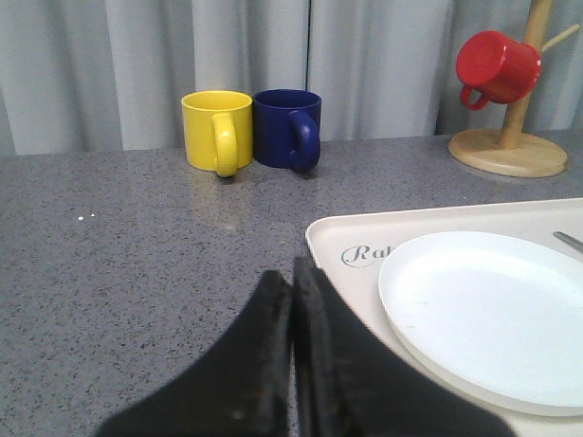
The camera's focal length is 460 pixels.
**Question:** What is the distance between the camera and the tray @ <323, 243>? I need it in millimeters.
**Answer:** 444 mm.

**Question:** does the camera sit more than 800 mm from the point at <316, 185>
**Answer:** No.

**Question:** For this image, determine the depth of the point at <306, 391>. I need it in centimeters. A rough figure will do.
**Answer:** 9 cm.

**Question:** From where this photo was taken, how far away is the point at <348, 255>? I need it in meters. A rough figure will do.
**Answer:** 0.43 m.

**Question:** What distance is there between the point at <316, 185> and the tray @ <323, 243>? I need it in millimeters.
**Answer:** 127 mm.

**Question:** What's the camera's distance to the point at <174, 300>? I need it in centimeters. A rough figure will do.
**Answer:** 37 cm.

